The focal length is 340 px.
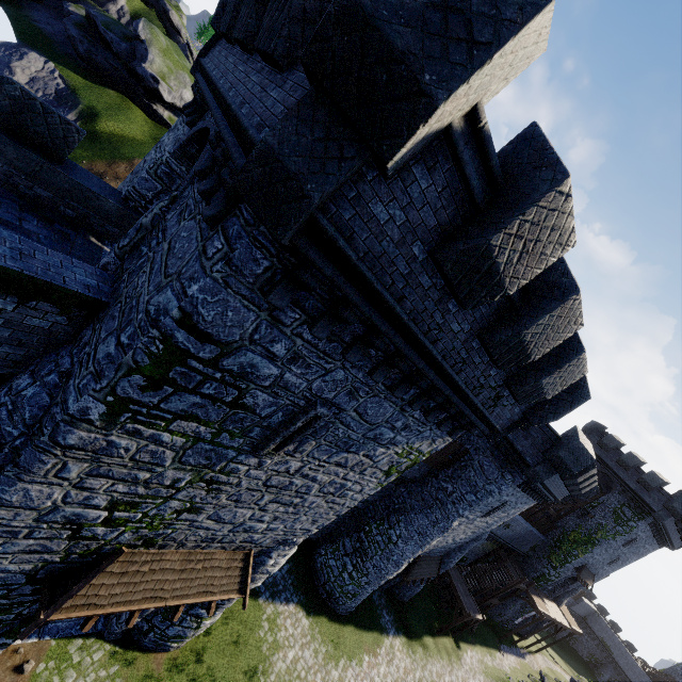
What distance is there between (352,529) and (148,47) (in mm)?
50324

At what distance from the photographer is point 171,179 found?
909 centimetres

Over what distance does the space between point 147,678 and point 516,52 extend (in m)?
18.5

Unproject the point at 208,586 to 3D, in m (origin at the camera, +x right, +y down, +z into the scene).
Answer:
(-3.99, 7.39, 10.26)

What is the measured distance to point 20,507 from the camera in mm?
6078

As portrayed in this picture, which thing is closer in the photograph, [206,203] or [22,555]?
[206,203]

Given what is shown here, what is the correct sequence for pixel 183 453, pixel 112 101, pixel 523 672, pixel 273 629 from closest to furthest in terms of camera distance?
pixel 183 453, pixel 273 629, pixel 523 672, pixel 112 101

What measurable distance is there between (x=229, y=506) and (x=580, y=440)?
55.2 ft

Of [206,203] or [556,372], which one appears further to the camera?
[556,372]

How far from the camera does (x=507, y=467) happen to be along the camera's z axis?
18984 mm

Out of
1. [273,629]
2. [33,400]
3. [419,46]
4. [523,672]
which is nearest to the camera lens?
[419,46]

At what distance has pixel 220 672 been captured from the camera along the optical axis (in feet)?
44.4

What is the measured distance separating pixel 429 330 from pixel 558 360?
157 inches

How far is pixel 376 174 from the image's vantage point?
3.79 m

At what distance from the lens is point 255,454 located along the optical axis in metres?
7.60

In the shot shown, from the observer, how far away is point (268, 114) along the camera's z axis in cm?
432

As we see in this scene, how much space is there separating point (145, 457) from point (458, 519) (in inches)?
735

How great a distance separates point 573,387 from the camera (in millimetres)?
10000

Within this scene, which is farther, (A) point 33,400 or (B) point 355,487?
(B) point 355,487

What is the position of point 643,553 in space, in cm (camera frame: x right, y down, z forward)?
(3422, 2408, 3862)

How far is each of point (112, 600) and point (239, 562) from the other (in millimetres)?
3579

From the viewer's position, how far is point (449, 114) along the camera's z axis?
3.35m

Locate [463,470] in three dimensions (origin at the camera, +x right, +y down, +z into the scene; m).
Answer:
(7.22, 7.66, 20.19)
